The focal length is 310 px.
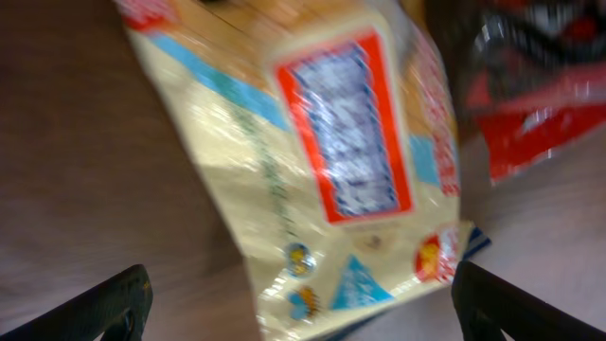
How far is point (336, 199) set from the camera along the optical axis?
0.151m

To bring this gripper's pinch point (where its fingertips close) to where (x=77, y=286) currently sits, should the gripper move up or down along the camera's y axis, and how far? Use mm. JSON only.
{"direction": "down", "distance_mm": 30}

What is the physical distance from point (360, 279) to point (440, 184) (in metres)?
0.061

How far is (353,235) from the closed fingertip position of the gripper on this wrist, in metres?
0.063

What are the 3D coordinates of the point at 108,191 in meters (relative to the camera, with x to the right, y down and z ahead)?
(-0.097, 0.010, 0.152)

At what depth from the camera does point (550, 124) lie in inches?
7.38

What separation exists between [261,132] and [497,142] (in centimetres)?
14.2

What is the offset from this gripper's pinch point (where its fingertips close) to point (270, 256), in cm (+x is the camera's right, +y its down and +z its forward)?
(-1.7, 1.1, 6.5)

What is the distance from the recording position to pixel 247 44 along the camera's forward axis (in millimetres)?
112

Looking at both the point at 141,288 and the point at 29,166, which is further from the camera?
the point at 29,166

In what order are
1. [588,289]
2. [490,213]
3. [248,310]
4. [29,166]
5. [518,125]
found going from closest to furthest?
[29,166] < [518,125] < [248,310] < [490,213] < [588,289]

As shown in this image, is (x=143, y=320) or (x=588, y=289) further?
(x=588, y=289)

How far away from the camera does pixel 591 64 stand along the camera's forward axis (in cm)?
13.3

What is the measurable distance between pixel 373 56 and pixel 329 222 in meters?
0.080

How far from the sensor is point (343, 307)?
156 mm

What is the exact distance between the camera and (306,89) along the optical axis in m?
0.124

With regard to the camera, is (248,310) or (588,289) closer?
(248,310)

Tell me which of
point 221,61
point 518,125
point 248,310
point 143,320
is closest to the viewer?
point 143,320

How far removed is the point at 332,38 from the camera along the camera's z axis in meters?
0.113

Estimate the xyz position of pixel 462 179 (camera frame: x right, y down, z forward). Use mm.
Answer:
(113, 6, 217)

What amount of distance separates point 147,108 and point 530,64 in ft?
0.584

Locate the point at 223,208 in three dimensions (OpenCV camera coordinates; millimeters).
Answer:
(-41, 19, 158)

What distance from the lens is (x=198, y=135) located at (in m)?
0.139

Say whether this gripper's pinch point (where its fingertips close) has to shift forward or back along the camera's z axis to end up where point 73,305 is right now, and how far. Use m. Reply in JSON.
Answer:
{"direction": "back", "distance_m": 0.028}

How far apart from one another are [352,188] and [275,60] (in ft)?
0.227

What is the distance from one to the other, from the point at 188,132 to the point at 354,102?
7.4 centimetres

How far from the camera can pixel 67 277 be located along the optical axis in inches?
6.41
